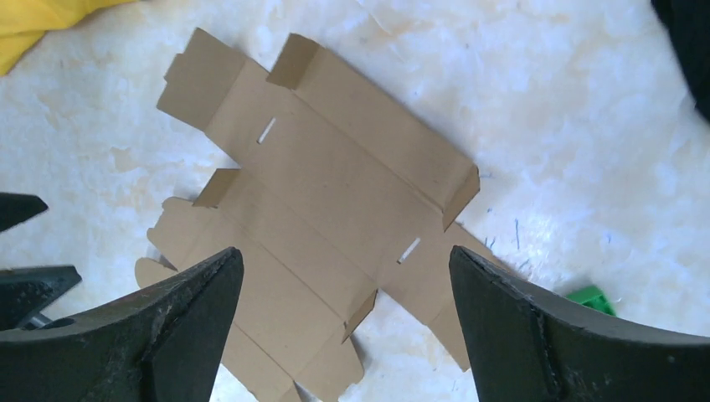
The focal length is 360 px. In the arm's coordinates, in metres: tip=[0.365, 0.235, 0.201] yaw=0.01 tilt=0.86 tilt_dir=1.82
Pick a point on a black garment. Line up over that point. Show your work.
Black garment: at (681, 21)
Spot straight below the gripper: (402, 218)
Offset right in the picture: about 0.192 m
Offset up in the picture: about 0.141 m
Picture right, in the arm's axes = (cos(yaw), sin(yaw)) = (cos(0.01), sin(0.01)) = (1.000, 0.010)
Picture up, in the arm's axes = (-sin(yaw), cos(yaw)) = (-0.010, 1.000)
Move = offset right * picture right + offset up * picture up = 0.192 * (1.000, 0.010) + 0.141 * (-0.010, 1.000) = (0.191, 0.143) m
Target = tip + move = (0.365, 0.235) + (0.191, 0.143) = (0.556, 0.378) m
Length of the move = sqrt(0.191^2 + 0.143^2) = 0.239 m
Already lined up (within 0.02 m)? 0.239 >= 0.02, so no
